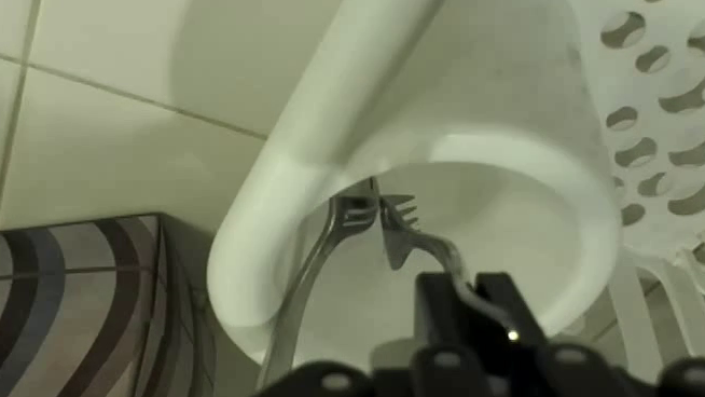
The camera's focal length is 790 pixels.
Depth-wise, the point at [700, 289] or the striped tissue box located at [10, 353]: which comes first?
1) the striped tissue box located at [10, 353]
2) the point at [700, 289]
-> 1) the striped tissue box located at [10, 353]
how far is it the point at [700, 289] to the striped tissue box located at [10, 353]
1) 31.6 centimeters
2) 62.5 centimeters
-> 1) 31.6 centimeters
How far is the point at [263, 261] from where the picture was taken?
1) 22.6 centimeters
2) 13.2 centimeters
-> 1) 22.6 centimeters
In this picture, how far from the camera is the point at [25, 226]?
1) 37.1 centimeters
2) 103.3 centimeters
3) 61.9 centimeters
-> 1) 37.1 centimeters
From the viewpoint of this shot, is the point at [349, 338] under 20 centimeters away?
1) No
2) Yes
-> 1) No
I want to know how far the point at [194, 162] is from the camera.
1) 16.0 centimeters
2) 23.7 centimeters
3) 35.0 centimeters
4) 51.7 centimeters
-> 3) 35.0 centimeters
